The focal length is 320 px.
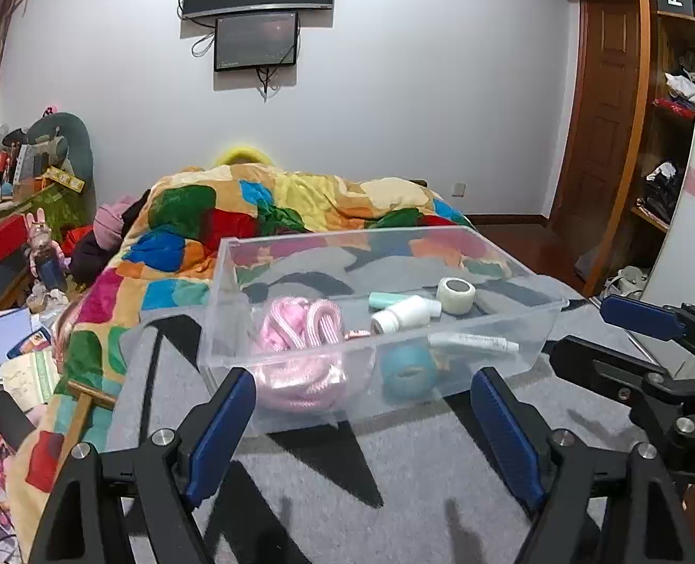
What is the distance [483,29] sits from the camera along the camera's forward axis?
1371mm

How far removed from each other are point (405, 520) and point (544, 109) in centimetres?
252.1

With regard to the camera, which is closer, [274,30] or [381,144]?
[274,30]

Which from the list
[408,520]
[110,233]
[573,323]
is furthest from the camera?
[110,233]

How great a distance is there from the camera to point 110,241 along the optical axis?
73.2 cm

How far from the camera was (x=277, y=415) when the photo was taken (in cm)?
18.3

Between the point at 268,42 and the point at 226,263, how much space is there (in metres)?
1.485

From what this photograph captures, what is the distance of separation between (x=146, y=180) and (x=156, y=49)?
72.0 cm

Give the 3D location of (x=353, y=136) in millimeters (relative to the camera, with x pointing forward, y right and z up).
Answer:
(1636, 27, 798)

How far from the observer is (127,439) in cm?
16.9

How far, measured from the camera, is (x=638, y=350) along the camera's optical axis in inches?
9.85

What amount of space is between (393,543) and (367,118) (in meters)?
1.797

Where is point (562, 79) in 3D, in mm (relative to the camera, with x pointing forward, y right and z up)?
(1631, 1563, 1523)

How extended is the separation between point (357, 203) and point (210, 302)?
0.701m

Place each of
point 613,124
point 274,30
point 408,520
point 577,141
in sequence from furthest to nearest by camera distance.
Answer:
1. point 577,141
2. point 613,124
3. point 274,30
4. point 408,520

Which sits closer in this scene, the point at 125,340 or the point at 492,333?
the point at 492,333

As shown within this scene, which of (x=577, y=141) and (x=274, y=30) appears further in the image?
(x=577, y=141)

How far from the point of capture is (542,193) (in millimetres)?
2166

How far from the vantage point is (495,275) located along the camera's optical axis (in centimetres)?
29.5

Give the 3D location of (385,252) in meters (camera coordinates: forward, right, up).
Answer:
(0.324, 0.038, 0.030)

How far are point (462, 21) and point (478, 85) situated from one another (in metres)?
0.436

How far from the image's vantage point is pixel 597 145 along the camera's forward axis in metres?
1.553

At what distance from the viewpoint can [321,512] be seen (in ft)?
0.481
